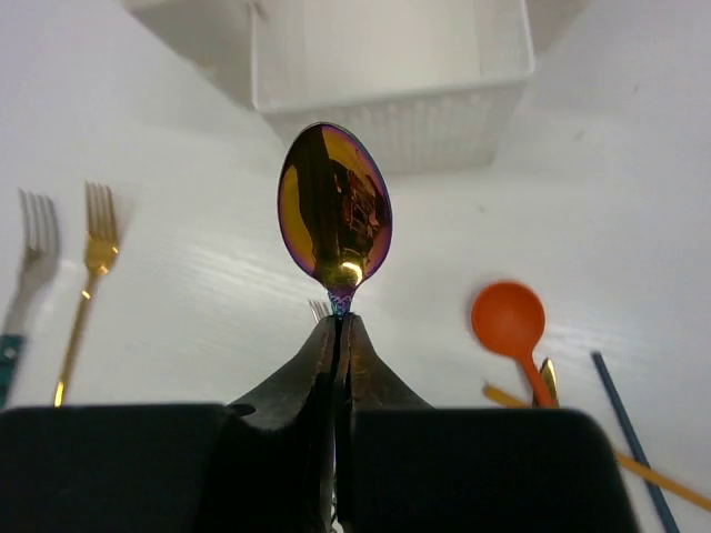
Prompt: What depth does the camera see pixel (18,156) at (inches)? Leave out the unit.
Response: 12.6

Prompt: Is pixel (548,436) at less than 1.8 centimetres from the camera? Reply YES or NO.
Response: NO

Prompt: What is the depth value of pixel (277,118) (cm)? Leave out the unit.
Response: 19.0

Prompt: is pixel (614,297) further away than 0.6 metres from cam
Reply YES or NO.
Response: NO

